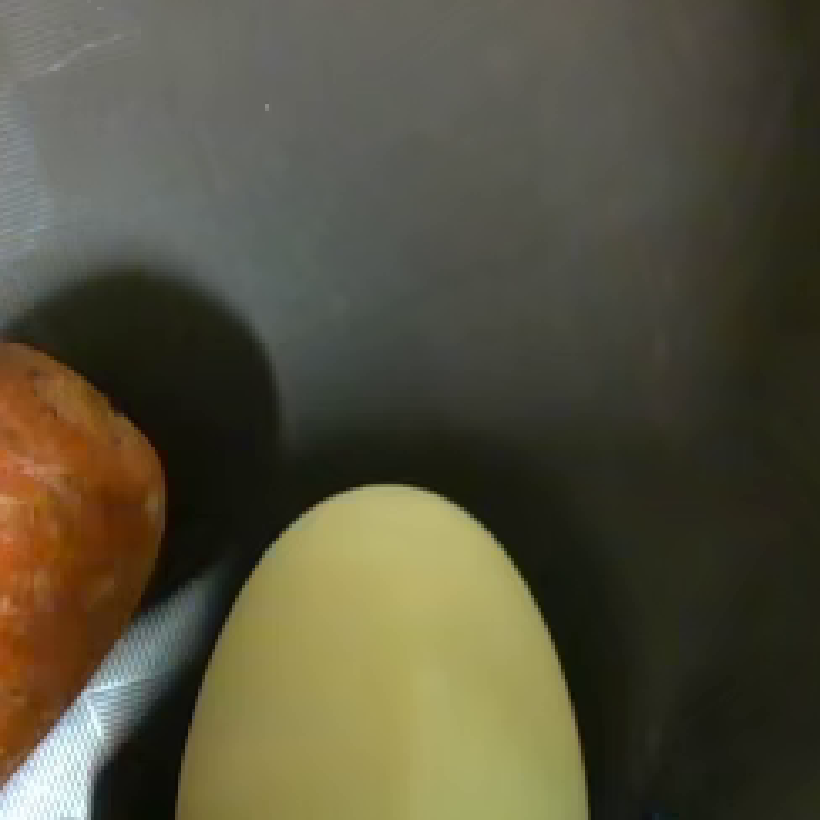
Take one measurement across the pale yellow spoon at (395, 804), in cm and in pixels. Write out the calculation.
Physical size: about 3.4 cm
Edge pixels: (179, 804), (586, 804)
Size in the image = 586 - 179 = 407 px
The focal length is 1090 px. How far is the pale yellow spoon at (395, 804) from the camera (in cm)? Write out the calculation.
Depth = focal length * physical size / size in the image = 1090 * 3.4 / 407 = 9.1 cm
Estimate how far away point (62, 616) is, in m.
0.07
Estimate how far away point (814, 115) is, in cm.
8.4
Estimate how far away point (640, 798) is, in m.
0.10
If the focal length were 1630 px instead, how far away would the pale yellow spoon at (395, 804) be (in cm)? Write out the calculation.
Depth = focal length * physical size / size in the image = 1630 * 3.4 / 407 = 13.6 cm
